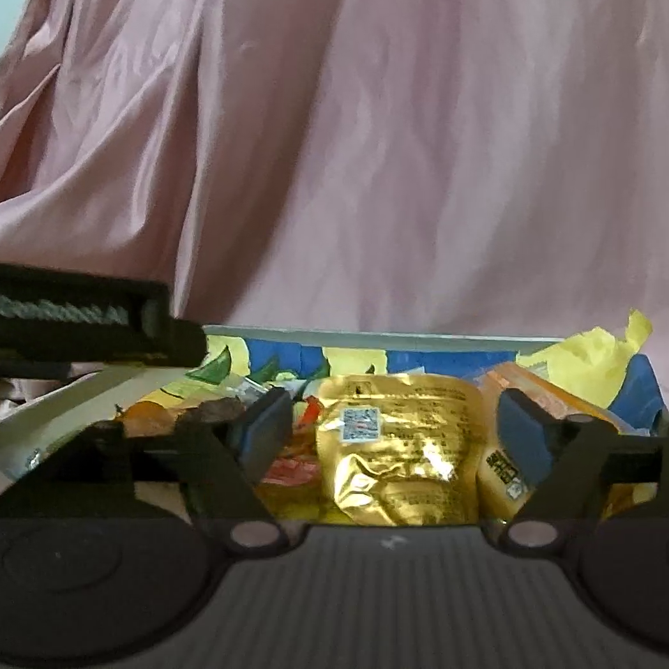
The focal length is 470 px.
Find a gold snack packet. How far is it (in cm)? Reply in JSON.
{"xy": [401, 442], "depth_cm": 14.7}
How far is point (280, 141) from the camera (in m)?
0.458
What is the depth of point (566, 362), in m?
0.298
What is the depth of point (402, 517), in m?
0.127
